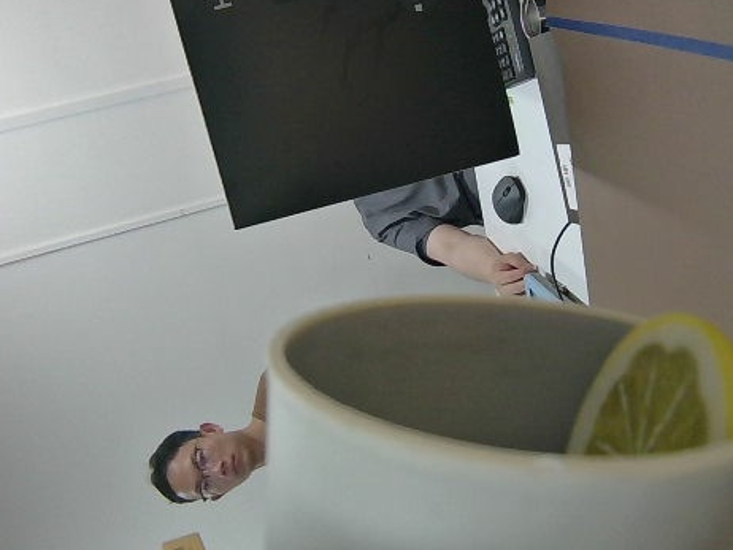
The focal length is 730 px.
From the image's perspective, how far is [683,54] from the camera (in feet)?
1.635

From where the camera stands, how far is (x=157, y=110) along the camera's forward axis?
252.0cm

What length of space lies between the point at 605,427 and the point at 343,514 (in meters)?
0.069

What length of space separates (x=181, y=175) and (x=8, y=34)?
683 mm

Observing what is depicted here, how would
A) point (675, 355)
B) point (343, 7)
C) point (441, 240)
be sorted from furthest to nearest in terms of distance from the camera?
1. point (441, 240)
2. point (343, 7)
3. point (675, 355)

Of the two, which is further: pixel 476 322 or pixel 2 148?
pixel 2 148

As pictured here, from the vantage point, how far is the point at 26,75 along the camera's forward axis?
242.3cm

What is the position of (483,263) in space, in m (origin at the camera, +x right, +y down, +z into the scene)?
(0.240, -0.023, 1.498)

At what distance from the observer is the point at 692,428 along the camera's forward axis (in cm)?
12.1

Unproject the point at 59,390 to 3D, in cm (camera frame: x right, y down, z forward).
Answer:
(-112.5, 42.3, 282.0)

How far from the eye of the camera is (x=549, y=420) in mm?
163

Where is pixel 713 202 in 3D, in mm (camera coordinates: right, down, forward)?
(253, -53, 517)

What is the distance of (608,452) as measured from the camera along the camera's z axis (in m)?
0.146

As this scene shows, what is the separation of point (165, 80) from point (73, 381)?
1166 millimetres

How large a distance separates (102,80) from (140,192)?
39.6 centimetres

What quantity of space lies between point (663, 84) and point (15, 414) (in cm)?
282.3

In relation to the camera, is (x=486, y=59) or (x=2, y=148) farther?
(x=2, y=148)

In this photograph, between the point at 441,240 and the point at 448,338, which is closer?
the point at 448,338

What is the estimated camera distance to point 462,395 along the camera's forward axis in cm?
16.6

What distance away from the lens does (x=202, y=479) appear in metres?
2.186

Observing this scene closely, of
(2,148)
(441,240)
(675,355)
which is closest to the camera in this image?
(675,355)

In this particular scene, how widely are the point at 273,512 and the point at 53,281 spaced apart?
2777 millimetres

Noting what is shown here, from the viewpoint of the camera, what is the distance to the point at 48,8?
93.11 inches
